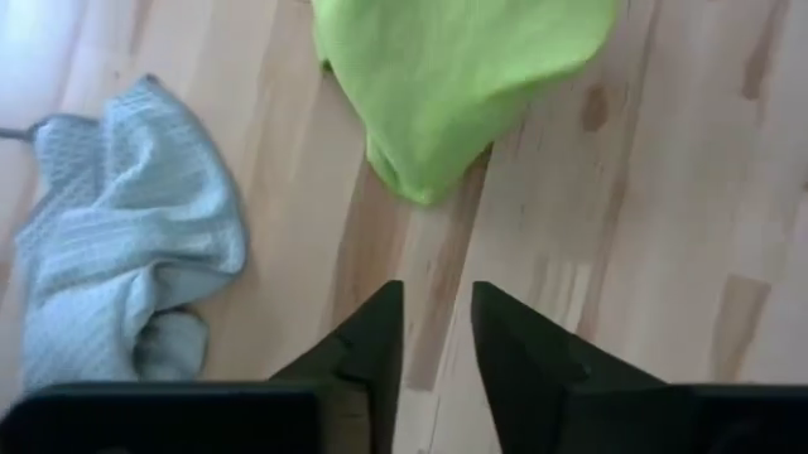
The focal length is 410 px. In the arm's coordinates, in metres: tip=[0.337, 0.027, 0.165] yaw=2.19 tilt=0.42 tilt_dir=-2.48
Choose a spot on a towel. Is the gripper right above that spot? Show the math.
Towel: pixel (130, 238)
Going straight down, the gripper lands at: (426, 275)
Error right in the picture ≈ -0.186 m
Error up in the picture ≈ 0.023 m
Picture right, in the arm's axes = (cos(yaw), sin(yaw)) = (cos(2.19), sin(2.19)) = (-0.580, 0.814)
Picture up, in the arm's axes = (-sin(yaw), cos(yaw)) = (-0.814, -0.580)
Move = error right × picture right + error up × picture up = -0.186 × (-0.580, 0.814) + 0.023 × (-0.814, -0.580) = (0.089, -0.165) m
Target = tip + move = (0.337, 0.027) + (0.089, -0.165) = (0.426, -0.138) m
Length of the move = √(0.089² + (-0.165)²) = 0.187 m
Lined up (within 0.02 m)? 0.187 ≥ 0.02, so no
